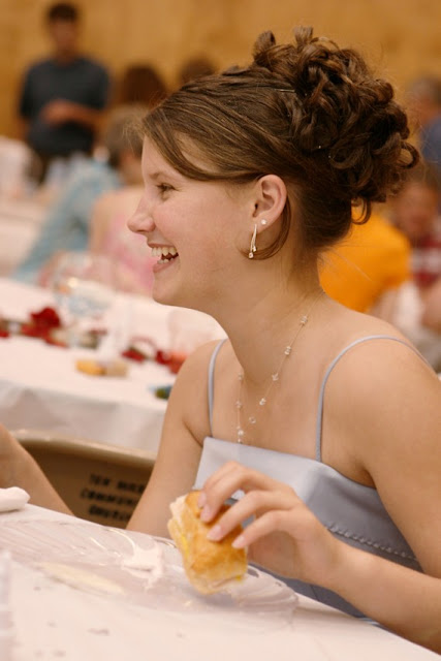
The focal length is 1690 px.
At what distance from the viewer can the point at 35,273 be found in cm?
817

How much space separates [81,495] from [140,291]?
2.92 metres

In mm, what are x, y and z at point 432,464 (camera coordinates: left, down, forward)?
(-280, 177, 2236)

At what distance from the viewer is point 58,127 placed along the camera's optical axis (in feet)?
49.4

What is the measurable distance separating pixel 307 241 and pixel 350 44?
0.34m

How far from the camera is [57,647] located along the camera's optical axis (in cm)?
160

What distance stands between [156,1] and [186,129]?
13.6 m

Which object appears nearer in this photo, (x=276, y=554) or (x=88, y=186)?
(x=276, y=554)

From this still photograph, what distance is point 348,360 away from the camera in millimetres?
2406

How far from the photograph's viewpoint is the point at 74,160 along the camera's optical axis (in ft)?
42.6

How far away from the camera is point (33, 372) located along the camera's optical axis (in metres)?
4.12

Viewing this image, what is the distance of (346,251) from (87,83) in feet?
30.8

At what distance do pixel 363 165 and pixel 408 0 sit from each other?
41.2 ft

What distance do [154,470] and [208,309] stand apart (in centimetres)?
43

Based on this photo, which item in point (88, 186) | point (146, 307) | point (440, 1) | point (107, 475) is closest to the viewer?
point (107, 475)

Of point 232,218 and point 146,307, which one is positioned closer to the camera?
point 232,218

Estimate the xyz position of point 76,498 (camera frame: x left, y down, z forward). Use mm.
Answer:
(304, 356, 3587)

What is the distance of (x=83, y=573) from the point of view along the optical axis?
6.38 ft

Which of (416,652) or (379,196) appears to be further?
(379,196)

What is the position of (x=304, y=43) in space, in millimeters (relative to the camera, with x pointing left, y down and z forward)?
(-130, -446, 2633)

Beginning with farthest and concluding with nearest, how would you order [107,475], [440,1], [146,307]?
[440,1] → [146,307] → [107,475]

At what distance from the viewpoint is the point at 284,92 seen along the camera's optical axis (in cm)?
254

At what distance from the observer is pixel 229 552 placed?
189cm
